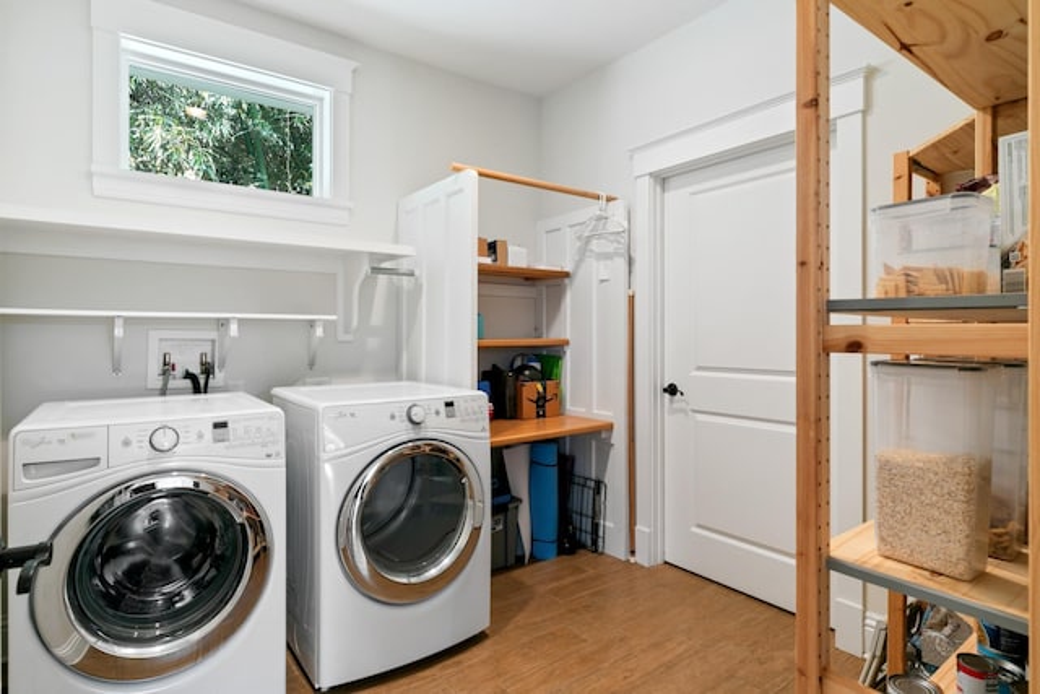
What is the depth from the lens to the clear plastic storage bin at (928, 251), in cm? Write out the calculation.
Opposite edges: (871, 246), (1000, 247)
Physical size across the view ~ 17.9 cm
Size in the image = sqrt((1000 - 871)**2 + (247 - 246)**2) = 129 px
Focal length ~ 560 px
Distance = focal length * physical size / size in the image = 560 * 17.9 / 129 = 77.7 cm
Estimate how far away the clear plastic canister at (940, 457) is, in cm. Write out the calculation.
Opposite edges: (937, 361), (933, 573)
Physical size across the view ~ 30.1 cm
Size in the image = sqrt((937 - 933)**2 + (573 - 361)**2) = 212 px
Distance = focal length * physical size / size in the image = 560 * 30.1 / 212 = 79.5 cm
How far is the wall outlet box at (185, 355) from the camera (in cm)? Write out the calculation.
Opposite edges: (147, 358), (220, 358)
Physical size across the view ~ 31.3 cm
Size in the image = 220 - 147 = 73 px
Distance = focal length * physical size / size in the image = 560 * 31.3 / 73 = 240.1 cm
